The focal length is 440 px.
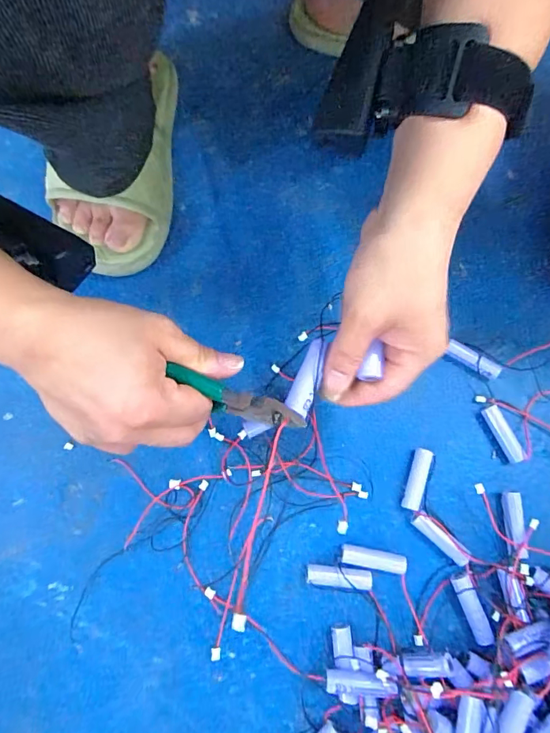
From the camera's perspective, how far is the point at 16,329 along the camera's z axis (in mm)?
211

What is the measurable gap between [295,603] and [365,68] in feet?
1.17

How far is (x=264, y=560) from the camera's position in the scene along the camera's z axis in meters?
0.35

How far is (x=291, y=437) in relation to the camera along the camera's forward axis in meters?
0.37

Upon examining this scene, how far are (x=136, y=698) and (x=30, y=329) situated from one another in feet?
0.92

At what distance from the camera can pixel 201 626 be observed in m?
0.33

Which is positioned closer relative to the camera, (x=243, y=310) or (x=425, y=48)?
(x=425, y=48)

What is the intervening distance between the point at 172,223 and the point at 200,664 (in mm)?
373

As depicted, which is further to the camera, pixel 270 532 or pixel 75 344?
pixel 270 532

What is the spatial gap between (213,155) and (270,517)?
1.157 ft

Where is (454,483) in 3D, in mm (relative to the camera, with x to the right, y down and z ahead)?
(148, 97, 368)

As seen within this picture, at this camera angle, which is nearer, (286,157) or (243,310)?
(243,310)

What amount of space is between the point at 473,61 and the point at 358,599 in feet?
1.14

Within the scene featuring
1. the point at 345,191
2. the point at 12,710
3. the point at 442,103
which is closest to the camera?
the point at 442,103

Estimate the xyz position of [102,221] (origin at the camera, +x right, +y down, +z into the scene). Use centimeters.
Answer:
(-15.1, -12.7, 38.9)

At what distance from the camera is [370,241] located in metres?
0.23

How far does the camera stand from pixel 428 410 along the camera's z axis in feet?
1.26

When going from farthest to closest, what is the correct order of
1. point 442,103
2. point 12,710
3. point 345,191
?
point 345,191 → point 12,710 → point 442,103

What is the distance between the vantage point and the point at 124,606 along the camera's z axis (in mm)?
338

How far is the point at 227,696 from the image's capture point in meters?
0.32

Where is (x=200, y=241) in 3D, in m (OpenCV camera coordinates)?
(-0.071, -0.120, 0.425)

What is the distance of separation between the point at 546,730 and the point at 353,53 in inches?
16.57

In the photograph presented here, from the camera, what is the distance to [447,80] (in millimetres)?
200
